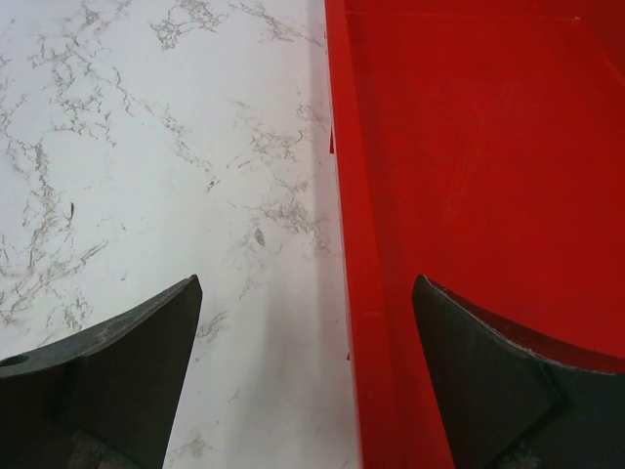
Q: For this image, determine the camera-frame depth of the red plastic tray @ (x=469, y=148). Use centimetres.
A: 29
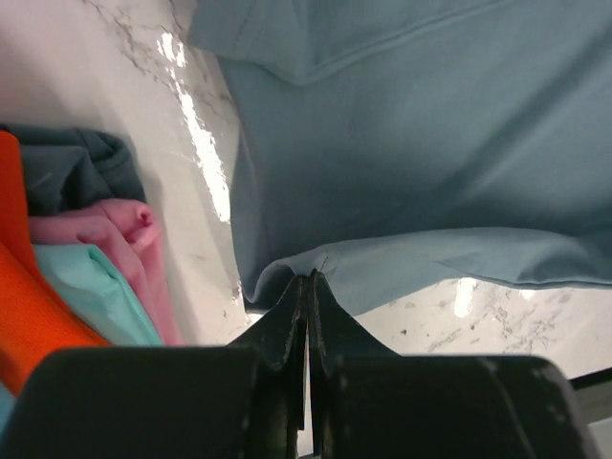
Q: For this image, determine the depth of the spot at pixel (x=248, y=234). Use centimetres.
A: 23
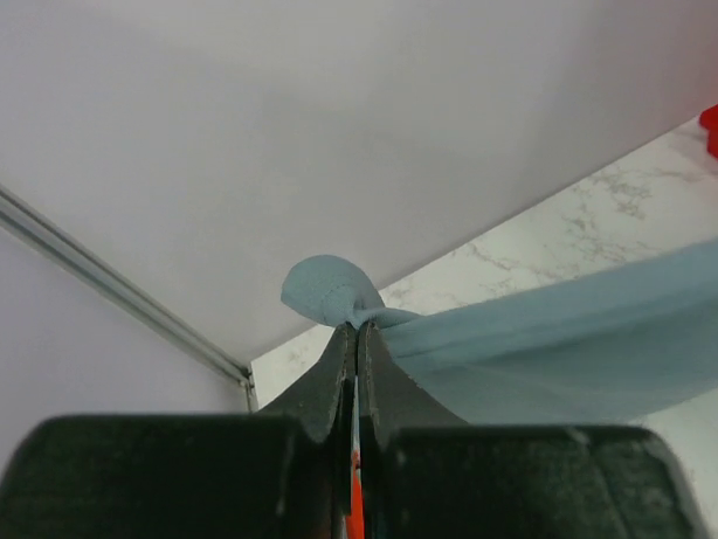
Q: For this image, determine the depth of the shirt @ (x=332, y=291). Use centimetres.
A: 16
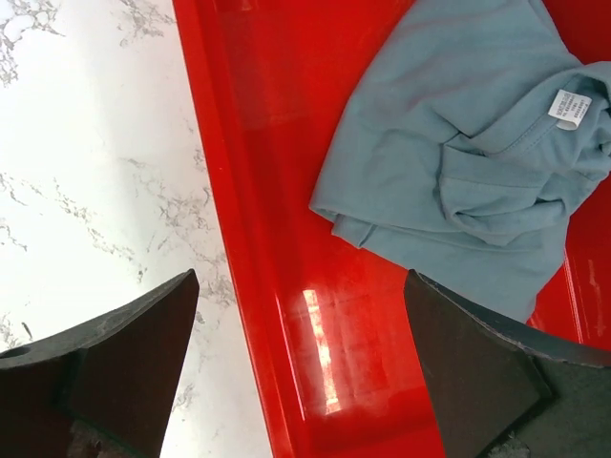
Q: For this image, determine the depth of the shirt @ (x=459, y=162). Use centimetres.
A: 27
